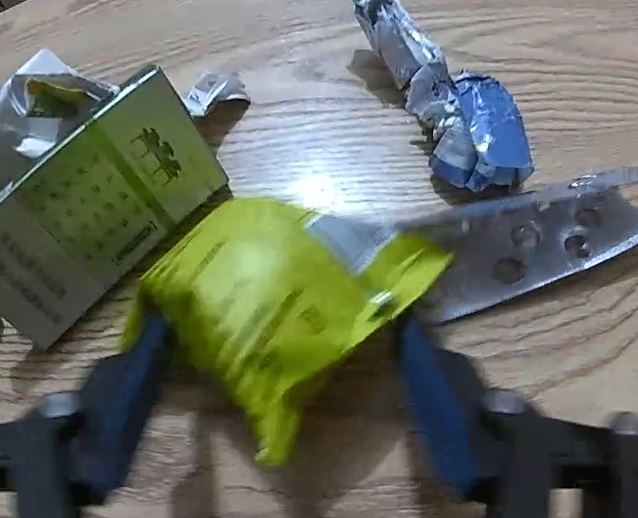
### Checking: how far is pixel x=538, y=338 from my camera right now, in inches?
Around 5.5 in.

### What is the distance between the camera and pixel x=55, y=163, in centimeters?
Around 12.3 cm.

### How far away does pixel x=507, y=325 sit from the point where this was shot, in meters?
Around 0.143 m.

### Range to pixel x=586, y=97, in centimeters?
Around 18.3 cm.

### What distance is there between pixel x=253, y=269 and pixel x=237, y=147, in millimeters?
Around 93 mm.

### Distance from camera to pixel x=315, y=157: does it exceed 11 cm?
Yes.

